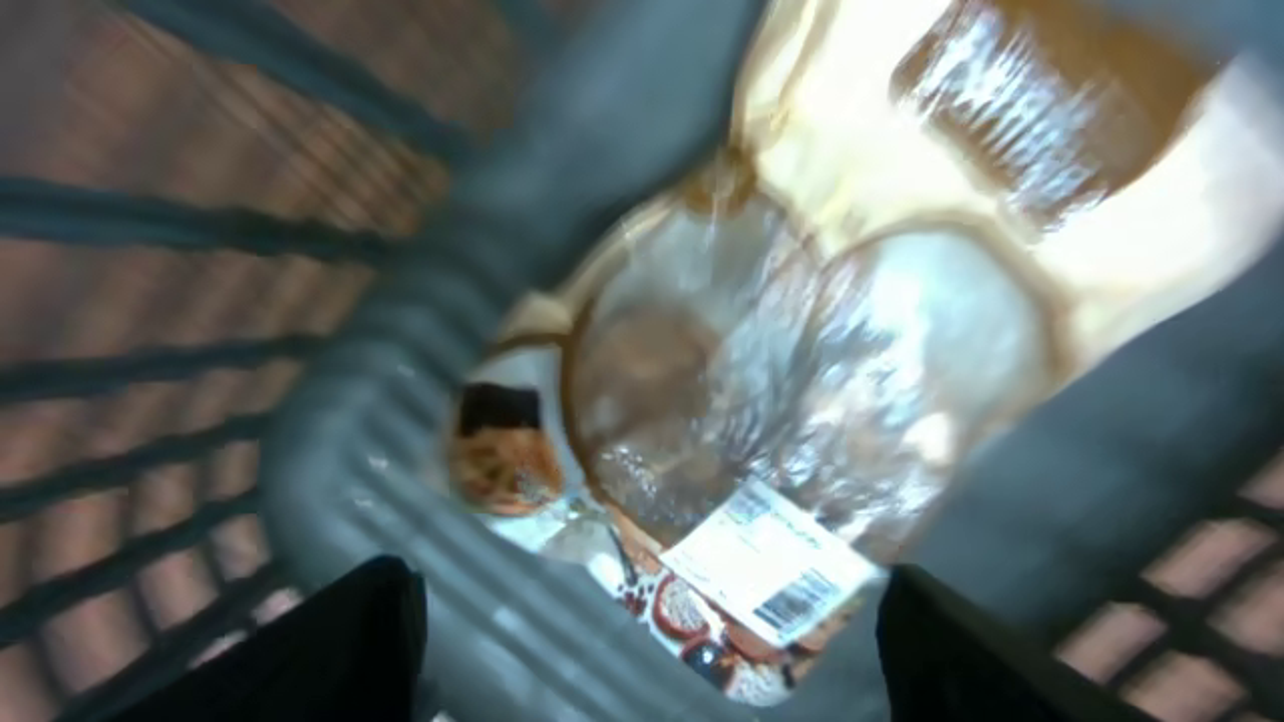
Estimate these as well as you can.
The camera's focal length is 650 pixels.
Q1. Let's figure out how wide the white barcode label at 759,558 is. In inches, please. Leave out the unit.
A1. 1.8

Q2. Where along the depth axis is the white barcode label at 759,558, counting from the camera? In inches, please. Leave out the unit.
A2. 7.3

